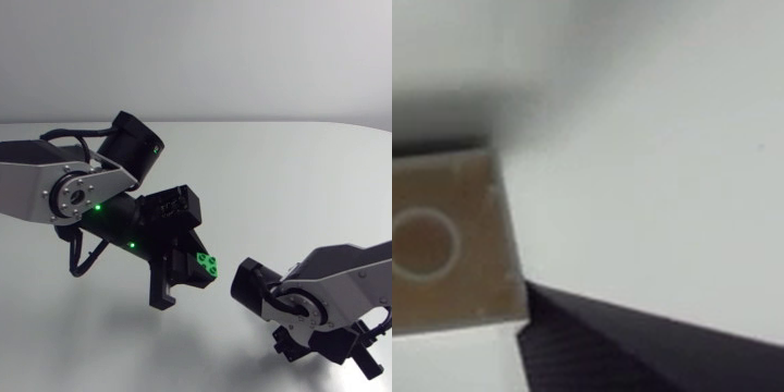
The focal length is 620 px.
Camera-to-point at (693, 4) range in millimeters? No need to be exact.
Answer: 91 mm.
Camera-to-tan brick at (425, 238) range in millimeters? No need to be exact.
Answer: 95 mm.
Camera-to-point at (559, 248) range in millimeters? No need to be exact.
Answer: 167 mm.
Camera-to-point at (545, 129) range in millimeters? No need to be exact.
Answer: 112 mm.
